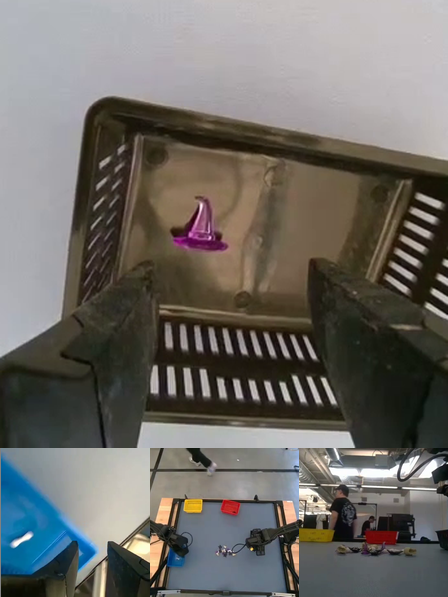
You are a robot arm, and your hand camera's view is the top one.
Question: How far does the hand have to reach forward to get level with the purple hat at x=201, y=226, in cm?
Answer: 7 centimetres

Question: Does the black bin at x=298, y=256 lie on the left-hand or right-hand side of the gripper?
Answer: right

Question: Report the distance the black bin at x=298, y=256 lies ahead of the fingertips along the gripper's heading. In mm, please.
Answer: 78 millimetres

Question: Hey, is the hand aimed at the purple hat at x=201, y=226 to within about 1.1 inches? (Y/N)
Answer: Y

